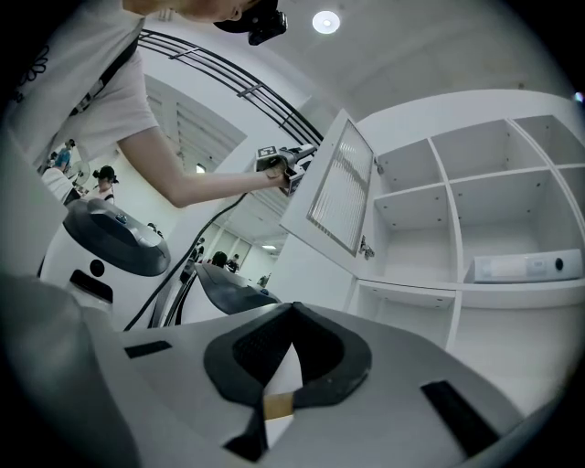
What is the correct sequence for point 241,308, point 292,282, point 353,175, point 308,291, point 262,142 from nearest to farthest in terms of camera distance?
point 353,175
point 241,308
point 308,291
point 292,282
point 262,142

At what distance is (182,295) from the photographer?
0.562 m

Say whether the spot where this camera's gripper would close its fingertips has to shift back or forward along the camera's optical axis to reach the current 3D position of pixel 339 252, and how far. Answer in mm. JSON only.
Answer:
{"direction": "forward", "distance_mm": 239}

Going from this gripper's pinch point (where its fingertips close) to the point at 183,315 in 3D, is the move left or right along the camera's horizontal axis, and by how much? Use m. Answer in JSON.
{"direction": "left", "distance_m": 0.494}

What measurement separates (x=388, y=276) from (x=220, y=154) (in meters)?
2.745

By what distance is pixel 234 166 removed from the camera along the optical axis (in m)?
1.184

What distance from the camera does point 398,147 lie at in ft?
1.608

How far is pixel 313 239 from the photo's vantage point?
0.299 metres

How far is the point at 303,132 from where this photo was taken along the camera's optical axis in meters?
2.029

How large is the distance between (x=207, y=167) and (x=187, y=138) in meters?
0.732

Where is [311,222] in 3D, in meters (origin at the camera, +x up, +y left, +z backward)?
(0.028, -0.038, -0.301)

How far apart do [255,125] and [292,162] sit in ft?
4.914

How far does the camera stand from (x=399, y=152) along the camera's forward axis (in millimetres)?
501

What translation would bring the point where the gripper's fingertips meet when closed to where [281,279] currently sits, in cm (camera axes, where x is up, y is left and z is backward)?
(-31.1, 9.3, -100.3)

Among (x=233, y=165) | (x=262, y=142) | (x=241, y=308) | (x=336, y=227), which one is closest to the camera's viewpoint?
(x=336, y=227)

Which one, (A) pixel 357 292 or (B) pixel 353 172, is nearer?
(A) pixel 357 292

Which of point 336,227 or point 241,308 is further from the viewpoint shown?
point 241,308

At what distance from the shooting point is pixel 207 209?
41.39 inches

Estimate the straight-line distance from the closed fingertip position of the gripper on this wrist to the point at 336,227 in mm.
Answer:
280

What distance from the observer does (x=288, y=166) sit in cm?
34.0

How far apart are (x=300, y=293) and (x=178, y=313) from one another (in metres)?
0.686

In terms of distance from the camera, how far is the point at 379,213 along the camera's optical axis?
51.5 centimetres

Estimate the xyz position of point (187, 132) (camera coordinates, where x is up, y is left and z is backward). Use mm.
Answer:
(1766, 1814, -1683)

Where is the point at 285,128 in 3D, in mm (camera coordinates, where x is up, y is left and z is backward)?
(1623, 127, -1790)

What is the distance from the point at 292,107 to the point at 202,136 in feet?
5.185

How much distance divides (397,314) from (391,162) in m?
0.694

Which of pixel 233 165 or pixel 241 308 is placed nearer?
pixel 241 308
